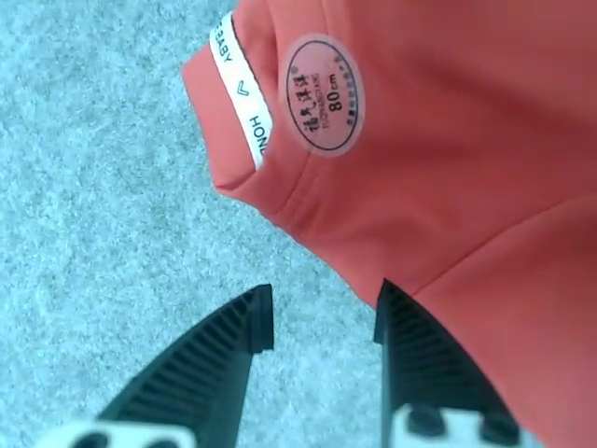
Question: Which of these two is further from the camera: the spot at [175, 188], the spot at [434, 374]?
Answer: the spot at [175, 188]

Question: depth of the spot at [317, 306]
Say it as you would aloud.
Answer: seventeen centimetres

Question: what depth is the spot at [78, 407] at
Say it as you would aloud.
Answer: twenty-one centimetres

